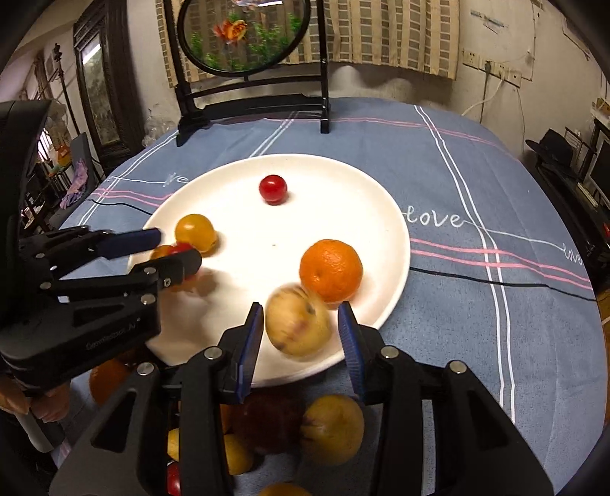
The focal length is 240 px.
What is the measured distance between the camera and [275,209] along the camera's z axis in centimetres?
24.9

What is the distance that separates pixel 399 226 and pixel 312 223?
0.085 metres

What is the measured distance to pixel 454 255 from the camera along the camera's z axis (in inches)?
7.44

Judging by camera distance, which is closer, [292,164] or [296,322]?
[296,322]

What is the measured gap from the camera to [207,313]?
0.175m

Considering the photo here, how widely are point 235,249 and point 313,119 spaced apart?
395 mm

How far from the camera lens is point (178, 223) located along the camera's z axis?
19.9 cm

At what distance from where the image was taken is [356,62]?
727 millimetres

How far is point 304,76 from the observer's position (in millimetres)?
389

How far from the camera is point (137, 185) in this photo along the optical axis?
343 mm

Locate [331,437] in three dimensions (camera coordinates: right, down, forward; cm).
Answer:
(1.4, 9.0, 8.5)

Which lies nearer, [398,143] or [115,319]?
[115,319]

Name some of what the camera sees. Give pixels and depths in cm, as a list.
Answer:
- speckled melon (298, 322): 10.5 cm

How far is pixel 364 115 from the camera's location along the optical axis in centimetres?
44.0

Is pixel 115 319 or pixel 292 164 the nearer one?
pixel 115 319

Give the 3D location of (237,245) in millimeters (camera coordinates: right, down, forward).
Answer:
(-62, -4, 222)

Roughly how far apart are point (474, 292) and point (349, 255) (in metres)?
0.126

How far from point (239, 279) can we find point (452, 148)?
39.5cm
